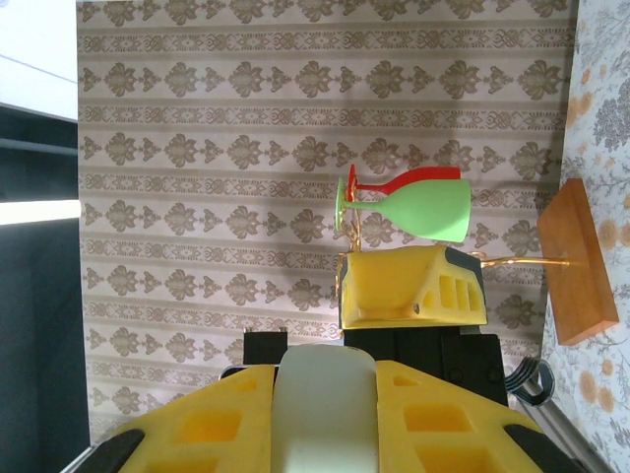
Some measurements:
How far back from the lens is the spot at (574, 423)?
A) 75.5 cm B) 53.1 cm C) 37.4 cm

B

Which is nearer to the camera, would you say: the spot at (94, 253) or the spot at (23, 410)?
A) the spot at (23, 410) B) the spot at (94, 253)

B

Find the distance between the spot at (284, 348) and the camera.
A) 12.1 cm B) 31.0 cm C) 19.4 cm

C

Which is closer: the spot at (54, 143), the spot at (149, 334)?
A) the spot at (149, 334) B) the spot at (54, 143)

A

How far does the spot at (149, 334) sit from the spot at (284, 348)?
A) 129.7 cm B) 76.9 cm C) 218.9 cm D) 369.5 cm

B

